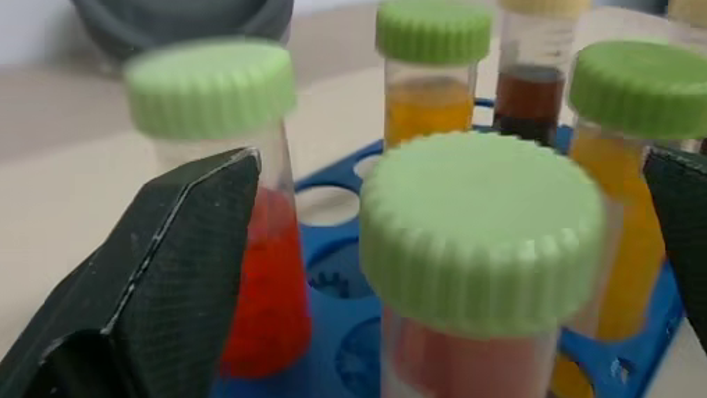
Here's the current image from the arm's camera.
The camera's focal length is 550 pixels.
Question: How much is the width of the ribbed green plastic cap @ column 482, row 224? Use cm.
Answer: About 3.3 centimetres, judging by the image.

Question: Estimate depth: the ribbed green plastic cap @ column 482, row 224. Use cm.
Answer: Somewhere near 7.5 centimetres.

